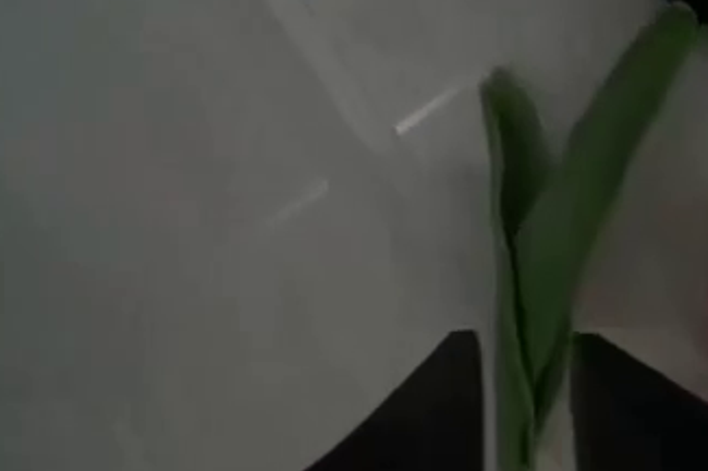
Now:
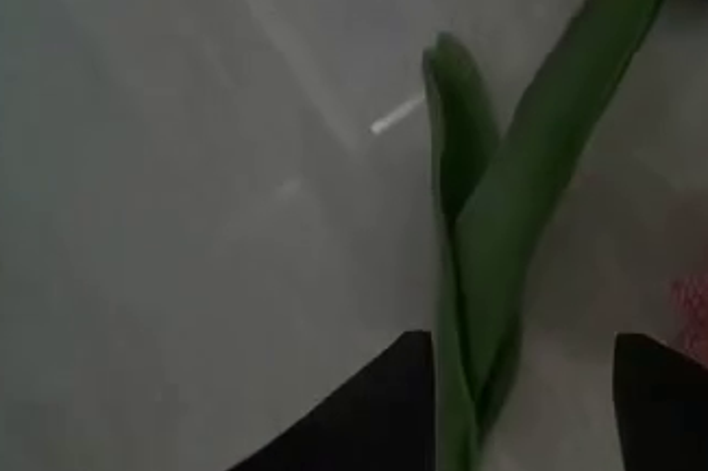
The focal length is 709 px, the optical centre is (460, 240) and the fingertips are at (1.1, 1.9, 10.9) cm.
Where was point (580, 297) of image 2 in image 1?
[623, 293]
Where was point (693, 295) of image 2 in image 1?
out of view
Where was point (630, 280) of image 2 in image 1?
[670, 277]
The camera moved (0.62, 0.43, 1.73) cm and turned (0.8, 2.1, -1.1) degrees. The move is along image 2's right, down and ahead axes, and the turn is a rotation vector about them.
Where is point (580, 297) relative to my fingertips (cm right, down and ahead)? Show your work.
In image 1: (623, 293)
Lens distortion: small
Without the rotation = (623, 293) rotated by (-0.8, -2.1, 1.1) degrees = (595, 305)
Parallax in x = 595 − 580 = 15 px
Pixels from centre = 595 − 460 = 135 px
Depth = (focal length × move right − pixels from centre × move ahead) ÷ parallax = (709 × 0.62 − 135 × 1.73) ÷ 15 = (439.58 − 233.55) ÷ 15 = 206.03 ÷ 15 = 13.7 cm
Right of the camera = (x − centre x) × depth ÷ focal length = (580 − 460) × 13.7 ÷ 709 = 2.3 cm
Down from the camera = (y − centre y) × depth ÷ focal length = (297 − 240) × 13.7 ÷ 709 = 1.1 cm
From the fingertips = (right, down, depth) − fingertips = (2.3, 1.1, 13.7) − (1.1, 1.9, 10.9) = (1.2, -0.8, 2.8) cm
Would closing now pinch that exact spot? no
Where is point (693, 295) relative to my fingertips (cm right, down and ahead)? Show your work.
In image 1: out of view, so can't triangulate
Depth by eye ≈ 12.9 cm
Right of the camera = (x − centre x) × depth ÷ focal length = (693 − 460) × 12.9 ÷ 709 = 4.2 cm
Down from the camera = (y − centre y) × depth ÷ focal length = (295 − 240) × 12.9 ÷ 709 = 1.0 cm
From the fingertips = (right, down, depth) − fingertips = (4.2, 1.0, 12.9) − (1.1, 1.9, 10.9) = (3.1, -0.9, 2.0) cm
Would closing now pinch that exact spot? no
